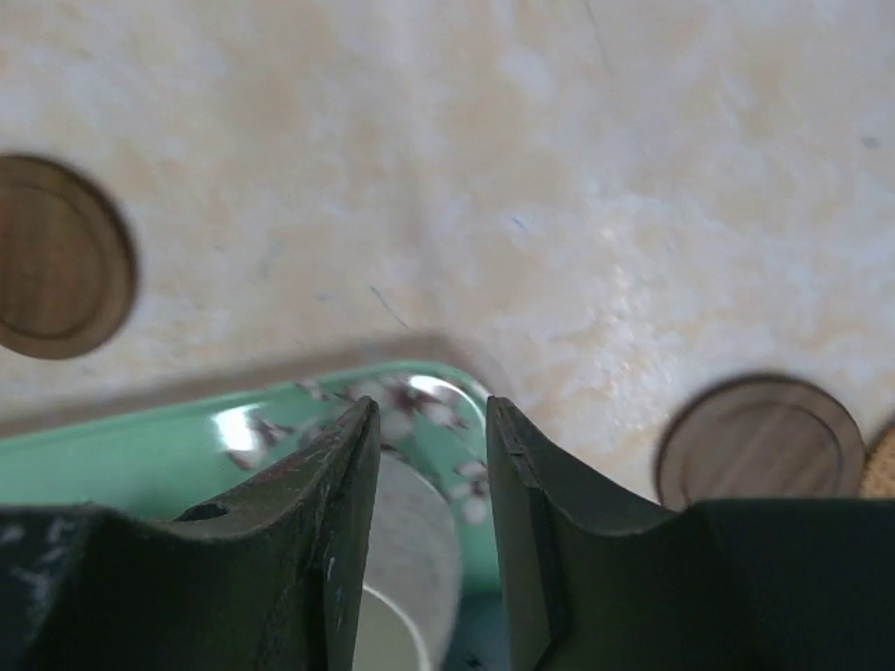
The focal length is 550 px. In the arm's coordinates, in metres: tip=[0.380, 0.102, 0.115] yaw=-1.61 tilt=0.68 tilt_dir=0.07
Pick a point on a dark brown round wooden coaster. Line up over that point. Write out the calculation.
Dark brown round wooden coaster: at (66, 252)
Going straight down, the gripper lands at: (456, 342)
Error right in the picture ≈ -0.171 m
Error up in the picture ≈ 0.038 m
Picture right, in the arm's axes = (cos(yaw), sin(yaw)) = (cos(-1.61), sin(-1.61)) = (-0.039, -0.999)
Picture up, in the arm's axes = (-sin(yaw), cos(yaw)) = (0.999, -0.039)
Move = error right * picture right + error up * picture up = -0.171 * (-0.039, -0.999) + 0.038 * (0.999, -0.039) = (0.045, 0.169) m
New position = tip + move = (0.380, 0.102) + (0.045, 0.169) = (0.425, 0.271) m
Length of the move = sqrt(0.045^2 + 0.169^2) = 0.175 m
Lined up before moving (within 0.02 m)? 0.175 >= 0.02, so no
